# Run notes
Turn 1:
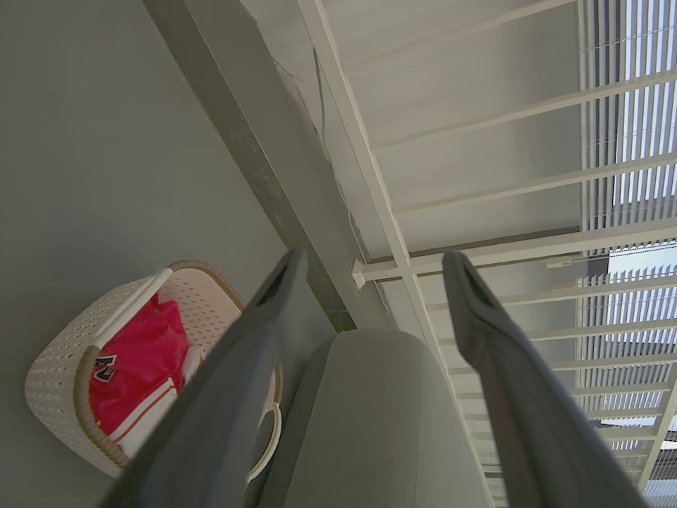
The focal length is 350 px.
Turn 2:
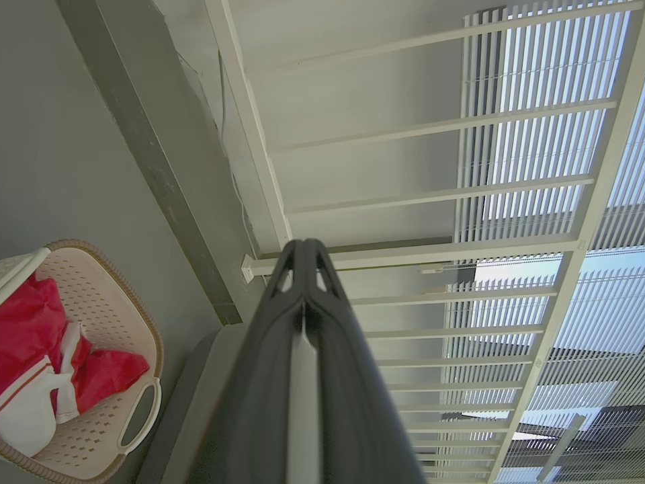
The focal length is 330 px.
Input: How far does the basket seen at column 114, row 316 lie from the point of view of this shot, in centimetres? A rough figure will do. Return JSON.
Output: {"answer_cm": 48}
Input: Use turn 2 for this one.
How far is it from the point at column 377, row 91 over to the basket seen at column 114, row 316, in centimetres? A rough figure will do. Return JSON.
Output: {"answer_cm": 88}
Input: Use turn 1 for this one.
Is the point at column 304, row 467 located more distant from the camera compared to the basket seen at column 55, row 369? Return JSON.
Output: {"answer": true}
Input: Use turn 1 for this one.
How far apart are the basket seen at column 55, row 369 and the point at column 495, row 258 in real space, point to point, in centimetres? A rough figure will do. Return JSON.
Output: {"answer_cm": 96}
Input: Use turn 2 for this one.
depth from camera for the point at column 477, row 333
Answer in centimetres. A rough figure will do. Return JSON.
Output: {"answer_cm": 125}
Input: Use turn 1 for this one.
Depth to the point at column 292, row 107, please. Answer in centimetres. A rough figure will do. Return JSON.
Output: {"answer_cm": 90}
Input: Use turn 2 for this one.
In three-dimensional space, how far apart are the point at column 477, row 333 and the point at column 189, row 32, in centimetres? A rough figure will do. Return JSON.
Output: {"answer_cm": 133}
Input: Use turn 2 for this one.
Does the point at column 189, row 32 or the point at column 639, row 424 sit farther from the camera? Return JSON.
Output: {"answer": "point at column 639, row 424"}
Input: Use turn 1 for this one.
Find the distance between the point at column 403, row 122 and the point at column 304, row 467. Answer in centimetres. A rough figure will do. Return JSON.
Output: {"answer_cm": 91}
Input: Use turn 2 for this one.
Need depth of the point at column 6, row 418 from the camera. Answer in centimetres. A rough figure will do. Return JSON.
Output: {"answer_cm": 34}
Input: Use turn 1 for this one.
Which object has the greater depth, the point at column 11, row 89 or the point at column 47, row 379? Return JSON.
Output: {"answer": "point at column 11, row 89"}
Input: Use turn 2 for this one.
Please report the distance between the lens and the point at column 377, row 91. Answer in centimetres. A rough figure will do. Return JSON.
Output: {"answer_cm": 96}
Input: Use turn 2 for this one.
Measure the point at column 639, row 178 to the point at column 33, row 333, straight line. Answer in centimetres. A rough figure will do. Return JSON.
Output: {"answer_cm": 148}
